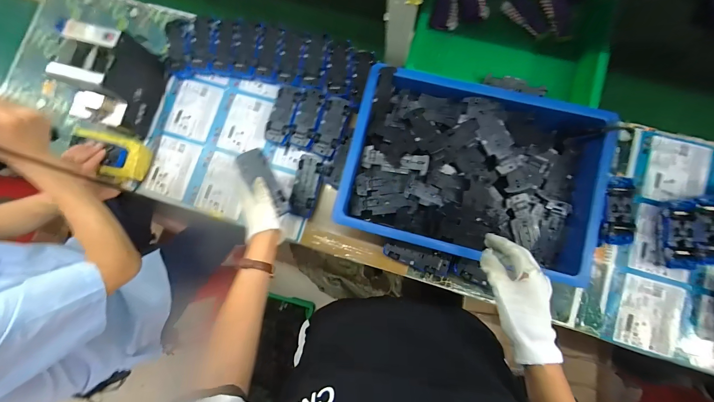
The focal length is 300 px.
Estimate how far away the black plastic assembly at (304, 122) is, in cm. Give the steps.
Edges: (315, 89), (297, 147)
True span ≈ 12.9 cm
Span in the image = sqrt((315 - 297)^2 + (147 - 89)^2) = 61 px
Depth = focal length * true span / span in the image = 300 * 12.9 / 61 = 63.4 cm
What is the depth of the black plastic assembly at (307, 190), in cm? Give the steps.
Edges: (314, 155), (298, 216)
True span ≈ 13.1 cm
Span in the image = sqrt((314 - 298)^2 + (216 - 155)^2) = 63 px
Depth = focal length * true span / span in the image = 300 * 13.1 / 63 = 62.4 cm
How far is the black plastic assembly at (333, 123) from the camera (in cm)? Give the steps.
Edges: (342, 99), (321, 156)
True span ≈ 12.7 cm
Span in the image = sqrt((342 - 321)^2 + (156 - 99)^2) = 61 px
Depth = focal length * true span / span in the image = 300 * 12.7 / 61 = 62.5 cm
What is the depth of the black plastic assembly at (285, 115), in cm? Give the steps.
Edges: (292, 87), (272, 143)
True span ≈ 12.6 cm
Span in the image = sqrt((292 - 272)^2 + (143 - 87)^2) = 59 px
Depth = focal length * true span / span in the image = 300 * 12.6 / 59 = 64.1 cm
